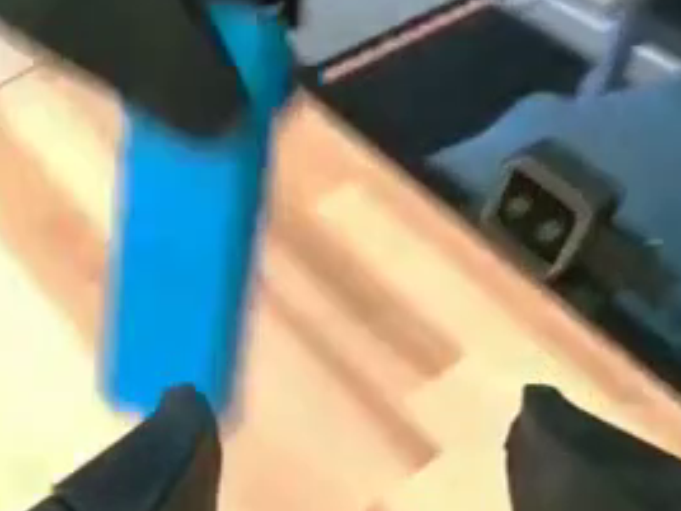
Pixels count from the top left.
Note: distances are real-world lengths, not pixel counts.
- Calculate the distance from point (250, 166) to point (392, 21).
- about 192.4 cm
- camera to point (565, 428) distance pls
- about 9.1 cm
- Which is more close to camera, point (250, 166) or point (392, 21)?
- point (250, 166)
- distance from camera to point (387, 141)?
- about 44.5 cm
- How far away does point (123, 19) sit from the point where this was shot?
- about 12.6 cm
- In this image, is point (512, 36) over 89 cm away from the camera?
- yes
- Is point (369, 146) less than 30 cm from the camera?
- no
